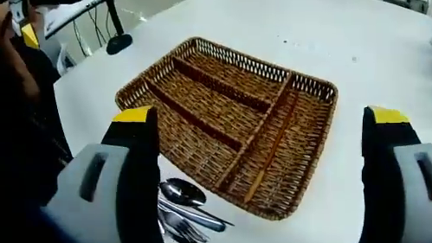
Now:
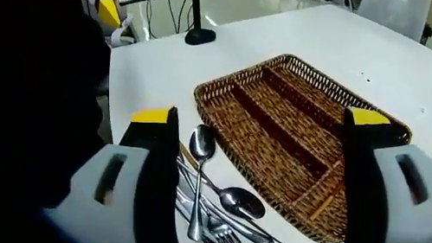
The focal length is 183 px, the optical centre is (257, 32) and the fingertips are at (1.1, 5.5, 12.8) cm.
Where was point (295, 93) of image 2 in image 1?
[203, 76]
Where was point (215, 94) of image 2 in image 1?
[136, 96]
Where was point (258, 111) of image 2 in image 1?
[171, 102]
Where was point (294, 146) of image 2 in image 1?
[208, 128]
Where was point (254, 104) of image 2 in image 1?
[165, 96]
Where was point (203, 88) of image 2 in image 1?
[123, 93]
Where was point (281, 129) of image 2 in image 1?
[191, 114]
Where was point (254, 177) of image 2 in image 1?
[183, 165]
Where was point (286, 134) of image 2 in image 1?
[196, 118]
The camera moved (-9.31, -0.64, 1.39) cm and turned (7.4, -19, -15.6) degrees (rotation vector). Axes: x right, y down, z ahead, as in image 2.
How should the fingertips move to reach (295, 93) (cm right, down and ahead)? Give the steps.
In image 1: (203, 76)
Lens distortion: too large to triangulate
Depth by eye ≈ 33.9 cm
Right of the camera ≈ 7.5 cm
Down from the camera ≈ 12.2 cm
Offset = (right, down, depth) - fingertips = (7.5, 12.2, 33.9) - (1.1, 5.5, 12.8) = (6.4, 6.7, 21.1) cm
Is that point where the fingertips would close? no
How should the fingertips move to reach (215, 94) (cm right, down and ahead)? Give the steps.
In image 1: (136, 96)
Lens distortion: too large to triangulate
Depth by eye ≈ 34.8 cm
Right of the camera ≈ -8.5 cm
Down from the camera ≈ 12.7 cm
Offset = (right, down, depth) - fingertips = (-8.5, 12.7, 34.8) - (1.1, 5.5, 12.8) = (-9.6, 7.2, 22.0) cm
Is that point where the fingertips would close? no
